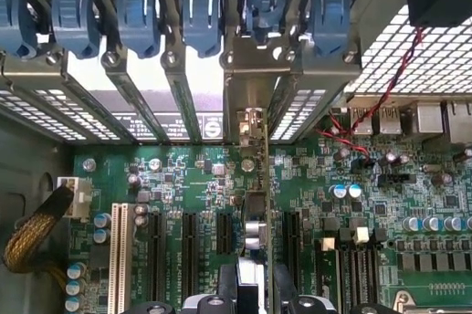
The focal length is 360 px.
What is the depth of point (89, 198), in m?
0.219
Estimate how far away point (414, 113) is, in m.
0.208
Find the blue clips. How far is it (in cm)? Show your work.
Position in the image: (140, 17)
Edge pixels: (117, 24), (158, 20)
Apparent size = sqrt((158 - 117)^2 + (24 - 20)^2) = 41 px
Real size ≈ 1.2 cm
Depth = focal length * real size / apparent size = 360 * 1.2 / 41 = 10.5 cm
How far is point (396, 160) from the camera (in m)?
0.222
